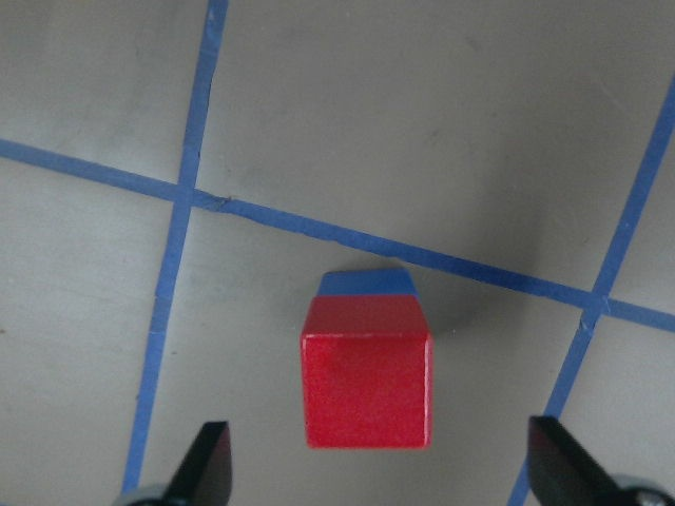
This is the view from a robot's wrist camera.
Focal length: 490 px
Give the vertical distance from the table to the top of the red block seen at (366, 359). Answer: Roughly 3.9 inches.
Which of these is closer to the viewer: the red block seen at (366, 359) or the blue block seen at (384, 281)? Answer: The red block.
